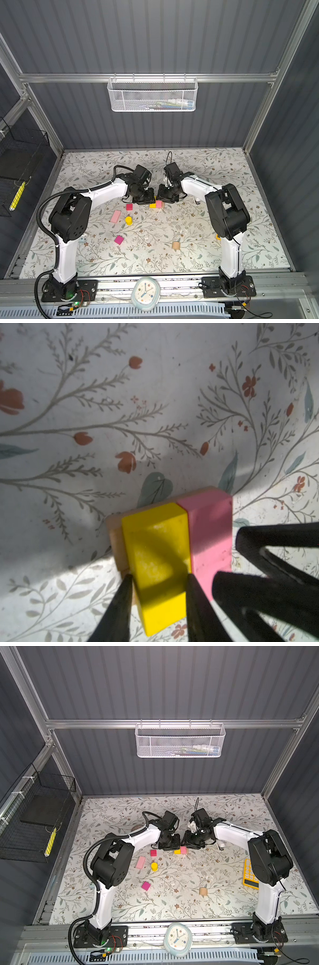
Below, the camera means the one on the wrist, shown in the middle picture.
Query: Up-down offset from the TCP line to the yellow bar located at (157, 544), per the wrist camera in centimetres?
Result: About 2.6 cm up.
